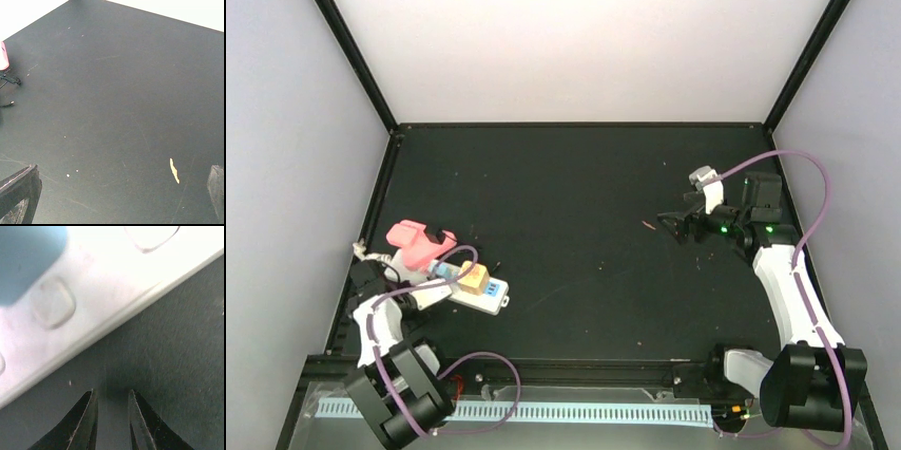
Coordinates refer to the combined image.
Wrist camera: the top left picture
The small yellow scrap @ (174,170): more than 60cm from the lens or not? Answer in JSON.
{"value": false}
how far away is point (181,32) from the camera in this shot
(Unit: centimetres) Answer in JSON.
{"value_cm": 47.8}
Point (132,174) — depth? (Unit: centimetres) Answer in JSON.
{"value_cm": 29.7}
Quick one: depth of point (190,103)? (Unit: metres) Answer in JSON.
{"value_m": 0.347}
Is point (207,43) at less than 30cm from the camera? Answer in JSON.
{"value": false}
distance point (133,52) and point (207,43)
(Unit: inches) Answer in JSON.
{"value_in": 7.1}
